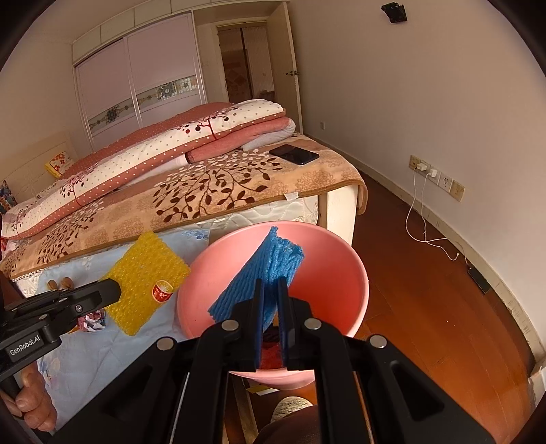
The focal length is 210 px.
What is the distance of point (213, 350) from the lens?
0.208 feet

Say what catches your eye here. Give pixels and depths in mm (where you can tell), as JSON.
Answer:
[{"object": "charger cable", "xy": [426, 222]}, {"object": "blue foam net", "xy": [269, 269]}, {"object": "black phone", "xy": [293, 154], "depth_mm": 565}, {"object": "pink bin", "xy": [345, 273], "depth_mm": 251}, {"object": "wooden floor", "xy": [426, 301], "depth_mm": 640}, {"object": "bed", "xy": [222, 184], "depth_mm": 500}]

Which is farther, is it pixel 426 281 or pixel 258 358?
pixel 426 281

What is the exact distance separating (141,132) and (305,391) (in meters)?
1.87

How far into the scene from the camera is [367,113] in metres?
1.28

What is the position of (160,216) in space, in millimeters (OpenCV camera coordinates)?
(-272, -39, 464)

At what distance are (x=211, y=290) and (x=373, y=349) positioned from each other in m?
0.26

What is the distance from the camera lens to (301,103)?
230.7 centimetres

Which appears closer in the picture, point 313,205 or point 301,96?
point 313,205

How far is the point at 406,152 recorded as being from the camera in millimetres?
1050

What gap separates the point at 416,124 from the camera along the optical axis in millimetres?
882

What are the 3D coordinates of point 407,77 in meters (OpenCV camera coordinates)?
(0.790, -0.895, 0.765)

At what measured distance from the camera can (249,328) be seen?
8.0 cm

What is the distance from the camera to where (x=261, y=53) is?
2.55 m

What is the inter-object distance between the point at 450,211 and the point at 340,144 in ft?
4.18

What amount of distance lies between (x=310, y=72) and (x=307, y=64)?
10.8cm

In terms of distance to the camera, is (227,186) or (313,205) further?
(313,205)

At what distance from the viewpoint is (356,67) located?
1.14 meters
